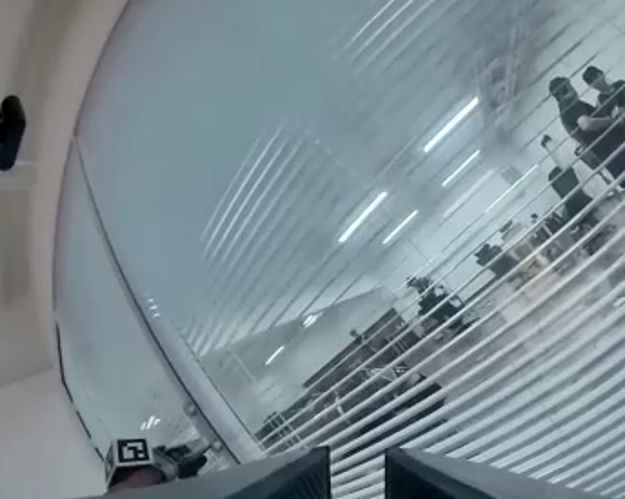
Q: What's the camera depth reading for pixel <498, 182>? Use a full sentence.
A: Pixel <498, 182> sits 24.9cm from the camera.
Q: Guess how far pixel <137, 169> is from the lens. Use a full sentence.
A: The distance from the camera to pixel <137, 169> is 59.2cm.
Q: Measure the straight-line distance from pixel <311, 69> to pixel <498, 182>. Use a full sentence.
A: The estimated distance from pixel <498, 182> to pixel <311, 69> is 28.7cm.
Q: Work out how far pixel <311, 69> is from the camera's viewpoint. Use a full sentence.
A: Pixel <311, 69> has a depth from the camera of 36.7cm.
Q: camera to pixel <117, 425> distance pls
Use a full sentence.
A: Pixel <117, 425> has a depth from the camera of 85.1cm.
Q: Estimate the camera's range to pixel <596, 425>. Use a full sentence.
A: Pixel <596, 425> has a depth from the camera of 15.3cm.
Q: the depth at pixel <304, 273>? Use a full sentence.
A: The depth of pixel <304, 273> is 37.8cm.
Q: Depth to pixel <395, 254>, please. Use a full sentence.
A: Looking through the camera, pixel <395, 254> is about 31.2cm away.
